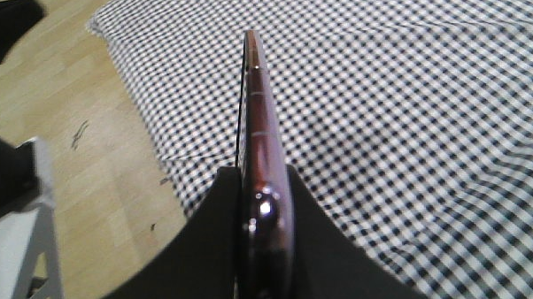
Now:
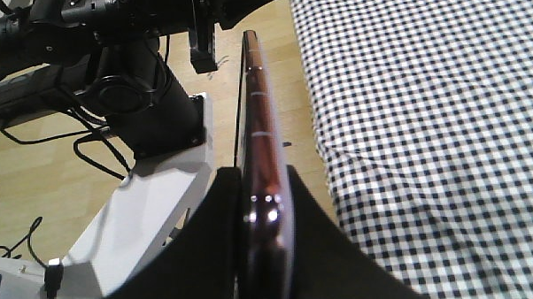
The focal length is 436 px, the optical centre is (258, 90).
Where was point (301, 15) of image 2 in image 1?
[118, 55]
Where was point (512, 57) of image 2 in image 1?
[285, 30]
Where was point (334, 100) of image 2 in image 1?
[161, 118]
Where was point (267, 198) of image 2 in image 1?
moved
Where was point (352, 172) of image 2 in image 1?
[187, 172]
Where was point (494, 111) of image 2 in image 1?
[283, 76]
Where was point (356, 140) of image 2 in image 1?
[185, 144]
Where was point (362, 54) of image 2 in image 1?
[174, 70]
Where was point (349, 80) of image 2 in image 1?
[169, 95]
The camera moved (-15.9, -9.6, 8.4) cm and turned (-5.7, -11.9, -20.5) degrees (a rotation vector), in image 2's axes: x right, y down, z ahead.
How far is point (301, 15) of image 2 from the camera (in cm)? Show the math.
Same point in image 1: (118, 55)
Lens distortion: small
Without the rotation = (118, 55) rotated by (5.7, 11.9, 20.5) degrees = (238, -16)
Shift in x = 238 - 301 = -63 px
Pixels from centre = 238 - 258 = -20 px
Depth = (focal length * move right - pixels from centre * move ahead) / shift = (436 * (-15.9) - (-20) * 8.4) / (-63) = (-6932.4 - (-168)) / (-63) = -6764.4 / (-63) = 107.4 cm
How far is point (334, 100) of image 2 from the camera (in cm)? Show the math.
Same point in image 1: (161, 118)
Lens distortion: small
Without the rotation = (161, 118) rotated by (5.7, 11.9, 20.5) degrees = (255, 56)
Shift in x = 255 - 334 = -79 px
Pixels from centre = 255 - 258 = -3 px
Depth = (focal length * move right - pixels from centre * move ahead) / shift = (436 * (-15.9) - (-3) * 8.4) / (-79) = (-6932.4 - (-25.2)) / (-79) = -6907.2 / (-79) = 87.4 cm
